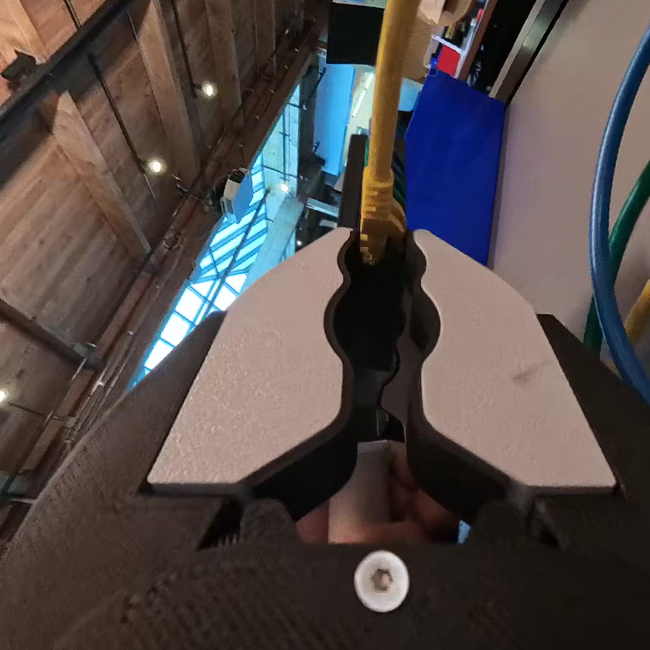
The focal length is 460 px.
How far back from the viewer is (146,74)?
4459 millimetres

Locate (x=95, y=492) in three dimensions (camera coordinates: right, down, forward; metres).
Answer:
(-0.030, 0.022, 0.071)

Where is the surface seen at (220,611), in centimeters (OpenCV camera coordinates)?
(-1.0, 2.9, 5.4)

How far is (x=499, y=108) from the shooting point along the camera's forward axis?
489 mm

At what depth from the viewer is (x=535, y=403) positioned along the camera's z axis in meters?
0.073

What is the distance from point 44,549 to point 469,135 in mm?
485

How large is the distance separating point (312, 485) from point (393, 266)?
79mm

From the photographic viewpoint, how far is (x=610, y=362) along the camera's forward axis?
159 millimetres

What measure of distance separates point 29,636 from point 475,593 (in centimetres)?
4.8

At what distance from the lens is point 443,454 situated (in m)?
0.071

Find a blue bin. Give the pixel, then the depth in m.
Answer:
(454, 168), 0.415 m

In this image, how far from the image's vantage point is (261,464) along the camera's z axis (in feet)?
0.233

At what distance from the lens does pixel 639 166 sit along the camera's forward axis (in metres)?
0.171

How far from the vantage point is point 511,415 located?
72mm

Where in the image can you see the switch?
[355,179]
